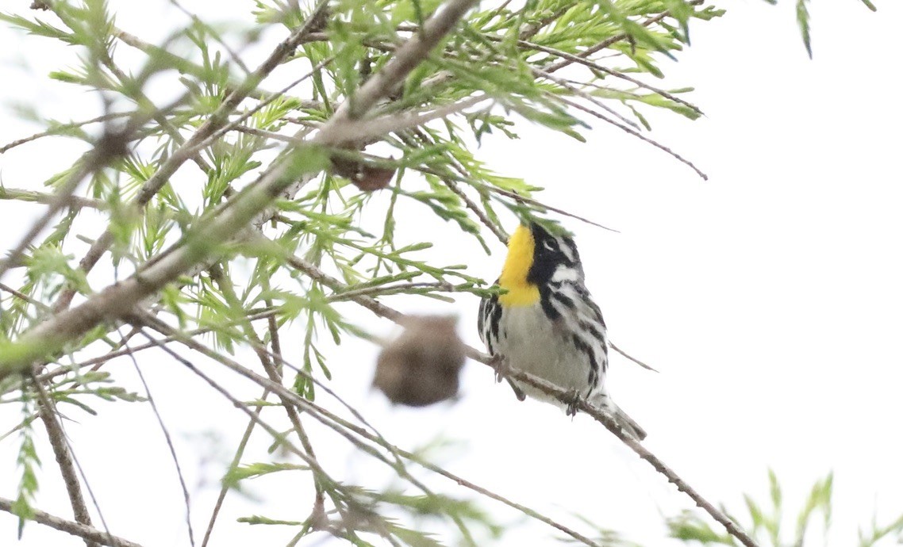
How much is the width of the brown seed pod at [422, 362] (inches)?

I'd estimate 1.1 inches.

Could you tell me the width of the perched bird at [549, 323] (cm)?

Approximately 4.9 centimeters.

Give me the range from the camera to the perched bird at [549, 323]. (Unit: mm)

Close to 669 millimeters.

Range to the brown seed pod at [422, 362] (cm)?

41.1 centimeters, roughly.

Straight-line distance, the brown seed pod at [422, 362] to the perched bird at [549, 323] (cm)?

I'd say 26.3 centimeters.

